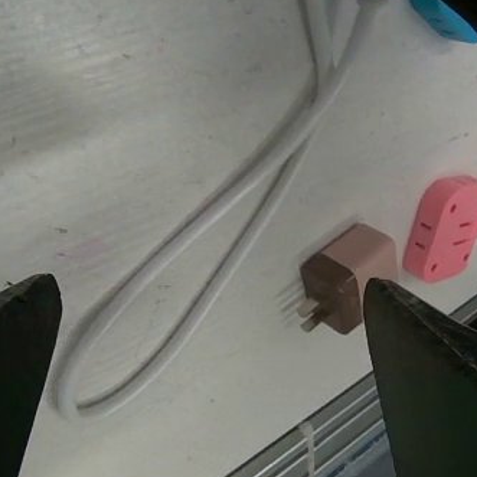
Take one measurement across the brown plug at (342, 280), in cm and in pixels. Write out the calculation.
Actual span ≈ 6.4 cm
Endpoints: (303, 328), (382, 232)
Apparent span = √((382 − 303)² + (328 − 232)²) = 124 px
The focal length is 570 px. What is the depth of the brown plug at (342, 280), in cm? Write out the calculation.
Depth = focal length × actual span / apparent span = 570 × 6.4 / 124 = 29.4 cm
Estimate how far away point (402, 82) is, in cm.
28.1
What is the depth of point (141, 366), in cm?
25.5
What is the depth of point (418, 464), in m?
0.107
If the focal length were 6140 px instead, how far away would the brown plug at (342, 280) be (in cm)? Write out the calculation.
Depth = focal length × actual span / apparent span = 6140 × 6.4 / 124 = 316.9 cm
